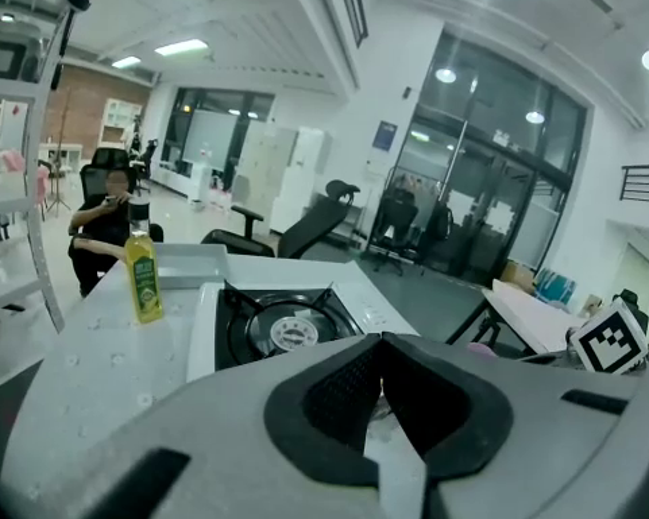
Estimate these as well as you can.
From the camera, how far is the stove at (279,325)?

The range from the camera to the stove at (279,325) is 30.5 cm.

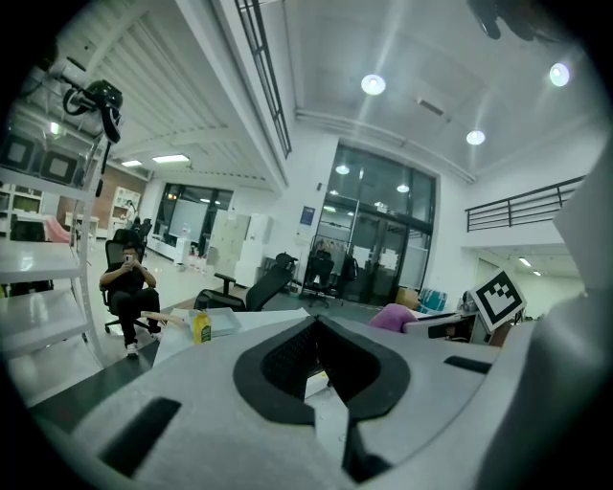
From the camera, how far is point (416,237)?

The range from the camera to point (416,237) is 385.2 cm.

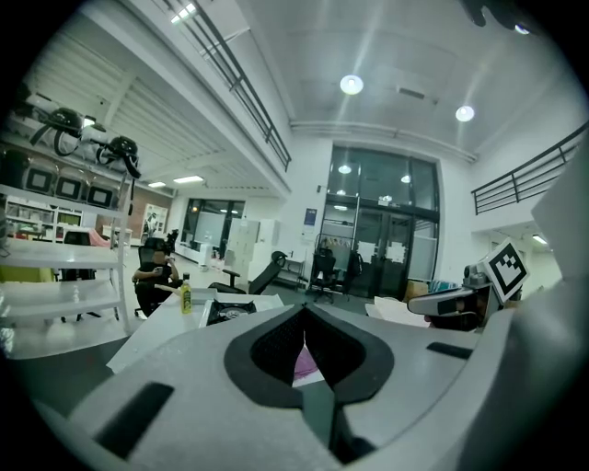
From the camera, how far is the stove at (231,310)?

The range from the camera to the stove at (231,310) is 54.5 cm.

